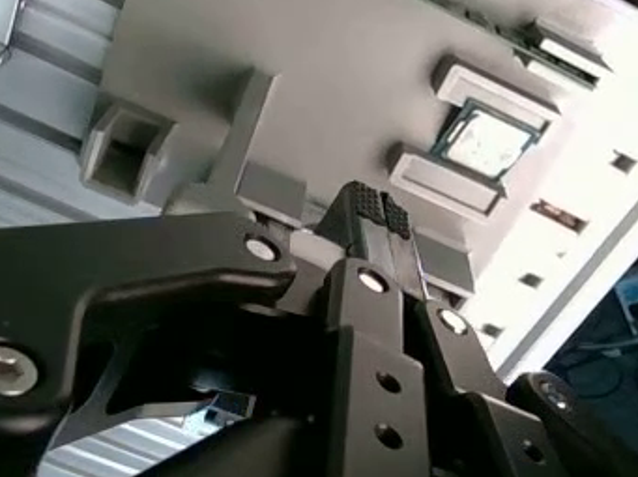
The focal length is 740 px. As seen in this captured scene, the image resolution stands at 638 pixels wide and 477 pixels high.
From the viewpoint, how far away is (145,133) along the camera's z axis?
14.26 inches

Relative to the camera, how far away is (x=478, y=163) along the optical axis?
36.4 centimetres

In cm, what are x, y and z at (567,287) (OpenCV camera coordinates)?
(13.9, 2.7, 41.3)

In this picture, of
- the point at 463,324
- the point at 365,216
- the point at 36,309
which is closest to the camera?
the point at 36,309

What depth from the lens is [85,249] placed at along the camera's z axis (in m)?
0.09

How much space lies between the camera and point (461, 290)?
0.36 m

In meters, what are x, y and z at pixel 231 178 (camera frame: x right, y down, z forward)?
(-0.030, -0.020, 0.258)

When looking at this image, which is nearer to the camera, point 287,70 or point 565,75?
point 565,75

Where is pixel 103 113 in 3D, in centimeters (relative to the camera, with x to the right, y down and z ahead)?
(-10.6, -6.1, 36.9)

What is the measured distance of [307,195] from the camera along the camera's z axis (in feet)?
1.25

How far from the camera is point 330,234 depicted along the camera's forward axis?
0.530 feet

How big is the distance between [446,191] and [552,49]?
84 millimetres

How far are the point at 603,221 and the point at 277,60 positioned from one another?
18.9 cm

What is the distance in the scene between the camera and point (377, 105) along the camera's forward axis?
1.174 feet

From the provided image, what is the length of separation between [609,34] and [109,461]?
0.41 meters

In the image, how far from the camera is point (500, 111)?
347mm

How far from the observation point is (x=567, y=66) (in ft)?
1.07

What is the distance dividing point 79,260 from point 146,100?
0.937 feet

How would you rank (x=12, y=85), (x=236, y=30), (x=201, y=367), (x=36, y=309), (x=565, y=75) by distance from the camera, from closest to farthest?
1. (x=36, y=309)
2. (x=201, y=367)
3. (x=565, y=75)
4. (x=236, y=30)
5. (x=12, y=85)

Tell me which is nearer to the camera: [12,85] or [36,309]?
[36,309]

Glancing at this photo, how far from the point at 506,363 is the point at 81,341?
386 millimetres

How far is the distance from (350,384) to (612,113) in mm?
313

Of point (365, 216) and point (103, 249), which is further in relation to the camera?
point (365, 216)
